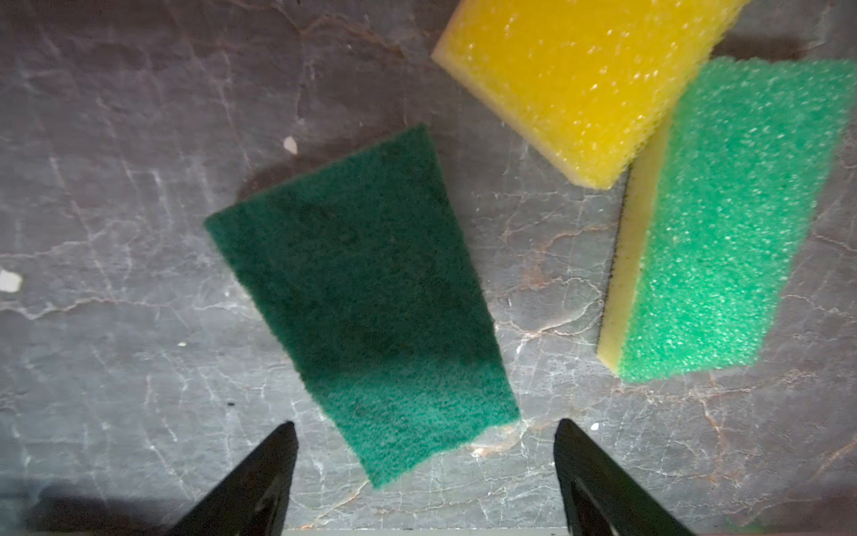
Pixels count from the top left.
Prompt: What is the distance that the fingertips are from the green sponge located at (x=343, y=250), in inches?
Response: 2.4

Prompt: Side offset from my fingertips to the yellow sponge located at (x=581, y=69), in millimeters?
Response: 49 right

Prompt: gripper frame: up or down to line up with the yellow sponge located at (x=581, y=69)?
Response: up

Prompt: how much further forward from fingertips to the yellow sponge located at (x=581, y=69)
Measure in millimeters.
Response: 45

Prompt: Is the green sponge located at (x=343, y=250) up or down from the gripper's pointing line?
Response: up

